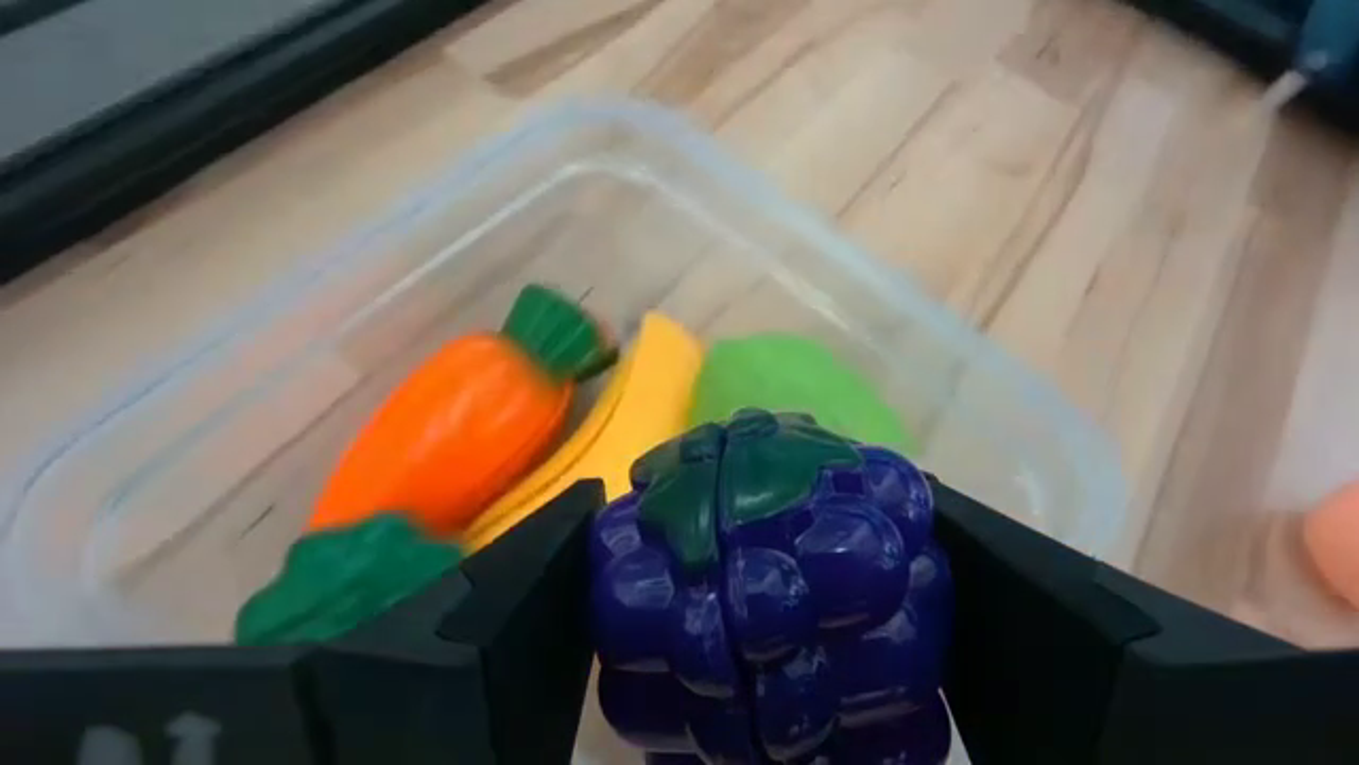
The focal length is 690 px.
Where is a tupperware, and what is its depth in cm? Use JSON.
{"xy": [601, 205], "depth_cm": 25.1}
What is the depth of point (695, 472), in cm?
8.3
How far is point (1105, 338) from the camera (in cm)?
26.4
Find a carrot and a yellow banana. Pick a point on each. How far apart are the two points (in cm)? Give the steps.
Carrot: at (459, 432), depth ≈ 16.4 cm
Yellow banana: at (633, 417), depth ≈ 17.7 cm
Offset across the image ≈ 4.1 cm
Depth offset = 17.7 - 16.4 = 1.3 cm
Total distance = √(offset across the image² + depth offset²) = √(4.1² + 1.3²) = 4.3 cm
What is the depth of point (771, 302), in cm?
24.4
